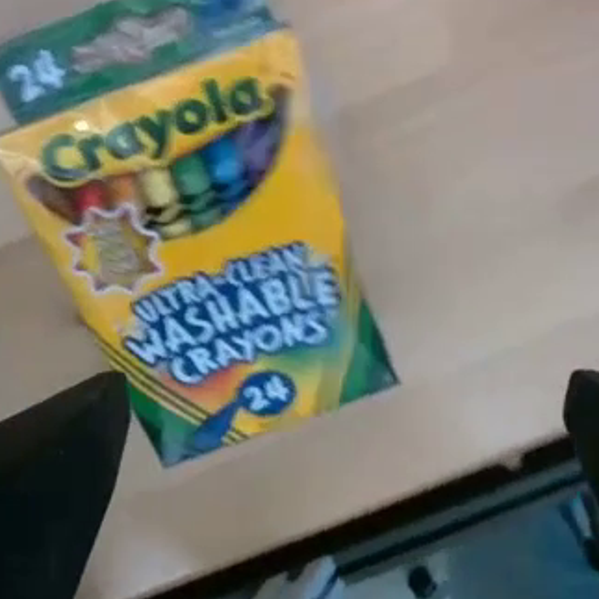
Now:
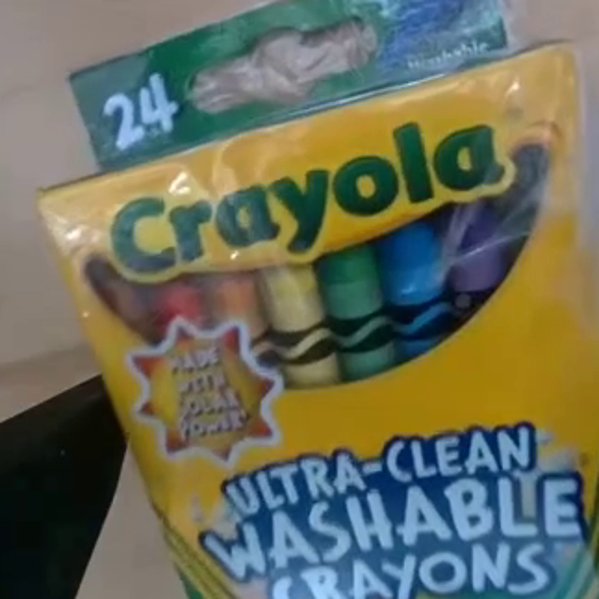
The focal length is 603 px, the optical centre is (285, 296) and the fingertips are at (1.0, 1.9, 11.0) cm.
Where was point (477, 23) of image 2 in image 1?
[250, 7]
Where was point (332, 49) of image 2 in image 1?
[163, 26]
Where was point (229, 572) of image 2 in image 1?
[143, 360]
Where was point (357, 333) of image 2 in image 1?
[199, 202]
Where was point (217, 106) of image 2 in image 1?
[92, 68]
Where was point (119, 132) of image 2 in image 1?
[24, 91]
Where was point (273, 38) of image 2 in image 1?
[123, 19]
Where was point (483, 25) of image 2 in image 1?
[253, 8]
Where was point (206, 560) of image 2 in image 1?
[128, 356]
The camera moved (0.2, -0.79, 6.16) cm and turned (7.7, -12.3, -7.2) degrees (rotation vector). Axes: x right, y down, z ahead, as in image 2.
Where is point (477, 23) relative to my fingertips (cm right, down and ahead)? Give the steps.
In image 1: (250, 7)
Lens distortion: small
With the camera's turn undone = (250, 7) rotated by (-7.7, 12.3, 7.2) degrees = (409, 103)
Disparity in y = 103 - 23 = 80 px
Pixels from centre = 103 - 296 = -193 px
Depth = (focal length · move down - pixels from centre · move ahead) / disparity = (603 · (-0.79) - (-193) · 6.16) / 80 = (-476.37 - (-1188.88)) / 80 = 712.51 / 80 = 8.9 cm
Right of the camera = (x - centre x) · depth / focal length = (477 - 285) · 8.9 / 603 = 2.8 cm
Down from the camera = (y - centre y) · depth / focal length = (23 - 296) · 8.9 / 603 = -4.0 cm
Offset = (right, down, depth) - fingertips = (2.8, -4.0, 8.9) - (1.0, 1.9, 11.0) = (1.8, -5.9, -2.1) cm
Would the fingertips close on that exact spot? no
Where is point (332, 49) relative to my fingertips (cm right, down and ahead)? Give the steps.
In image 1: (163, 26)
Lens distortion: small
With the camera's turn undone = (163, 26) rotated by (-7.7, 12.3, 7.2) degrees = (324, 117)
Disparity in y = 117 - 49 = 68 px
Pixels from centre = 117 - 296 = -179 px
Depth = (focal length · move down - pixels from centre · move ahead) / disparity = (603 · (-0.79) - (-179) · 6.16) / 68 = (-476.37 - (-1102.64)) / 68 = 626.27 / 68 = 9.2 cm
Right of the camera = (x - centre x) · depth / focal length = (332 - 285) · 9.2 / 603 = 0.7 cm
Down from the camera = (y - centre y) · depth / focal length = (49 - 296) · 9.2 / 603 = -3.8 cm
Offset = (right, down, depth) - fingertips = (0.7, -3.8, 9.2) - (1.0, 1.9, 11.0) = (-0.3, -5.7, -1.8) cm
Would the fingertips close on that exact spot? no
